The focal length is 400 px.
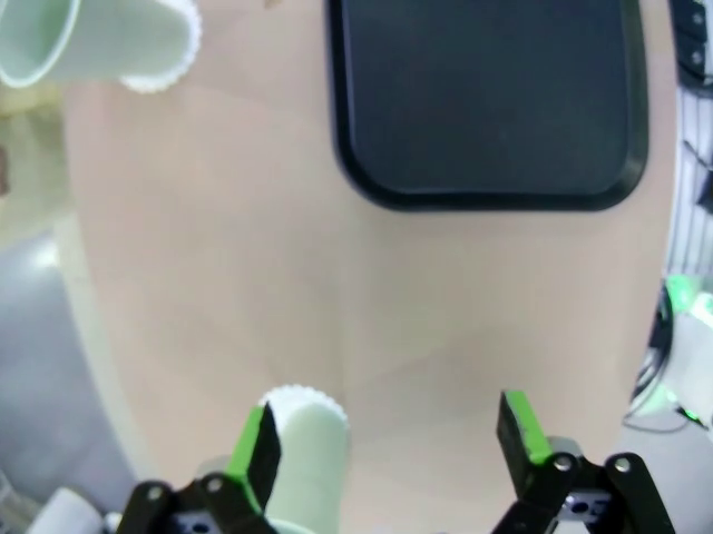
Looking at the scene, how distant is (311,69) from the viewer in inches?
11.40

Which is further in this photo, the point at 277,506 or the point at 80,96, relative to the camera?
the point at 80,96

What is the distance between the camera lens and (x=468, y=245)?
32.8cm

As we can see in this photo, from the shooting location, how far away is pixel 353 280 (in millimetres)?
348

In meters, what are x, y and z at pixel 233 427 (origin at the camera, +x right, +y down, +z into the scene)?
(-0.137, 0.172, 0.423)

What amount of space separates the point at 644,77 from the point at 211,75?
36.4 centimetres

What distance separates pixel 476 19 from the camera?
26.2 centimetres

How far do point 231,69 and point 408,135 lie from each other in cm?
15.4

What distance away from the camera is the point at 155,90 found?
30.3 cm

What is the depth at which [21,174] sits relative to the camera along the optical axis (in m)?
0.41

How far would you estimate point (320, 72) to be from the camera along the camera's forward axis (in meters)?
0.29

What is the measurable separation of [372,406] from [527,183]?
0.25 m

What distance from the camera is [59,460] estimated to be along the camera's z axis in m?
1.75

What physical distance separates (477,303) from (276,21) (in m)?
0.29

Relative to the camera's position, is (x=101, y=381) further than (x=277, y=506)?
Yes

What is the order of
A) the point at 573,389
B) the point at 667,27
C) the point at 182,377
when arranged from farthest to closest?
the point at 182,377 > the point at 573,389 > the point at 667,27

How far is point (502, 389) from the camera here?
1.223 feet

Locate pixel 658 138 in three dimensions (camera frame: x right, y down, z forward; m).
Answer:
(0.264, -0.118, 0.272)

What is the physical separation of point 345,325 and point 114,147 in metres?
0.28

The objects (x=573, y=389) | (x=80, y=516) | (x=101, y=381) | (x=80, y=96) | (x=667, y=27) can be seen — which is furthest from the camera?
(x=80, y=516)

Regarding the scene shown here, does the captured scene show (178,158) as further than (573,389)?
No

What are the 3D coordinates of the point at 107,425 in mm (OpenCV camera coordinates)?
(-1152, 704, 1562)

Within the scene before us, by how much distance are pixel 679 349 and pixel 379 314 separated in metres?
0.44
